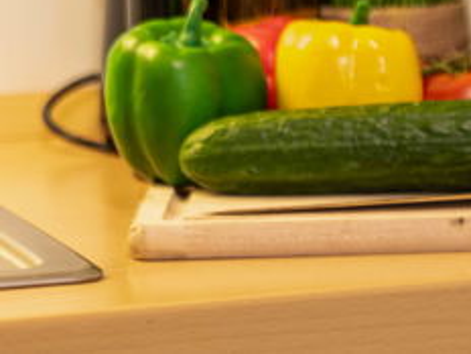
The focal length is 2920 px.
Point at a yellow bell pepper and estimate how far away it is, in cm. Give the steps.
Position in the image: (346, 64)
Edges: (275, 64), (419, 64)
Span in pixels = 419 - 275 = 144 px
Real span ≈ 7.5 cm
Depth = focal length · real span / span in pixels = 2920 · 7.5 / 144 = 152.1 cm
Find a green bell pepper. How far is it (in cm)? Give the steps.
Position in the image: (175, 86)
Edges: (116, 147), (230, 31)
Span in pixels = √((230 - 116)² + (147 - 31)²) = 163 px
Real span ≈ 8.3 cm
Depth = focal length · real span / span in pixels = 2920 · 8.3 / 163 = 148.7 cm
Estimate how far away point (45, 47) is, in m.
1.85
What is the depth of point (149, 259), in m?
1.38
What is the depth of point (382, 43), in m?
1.52
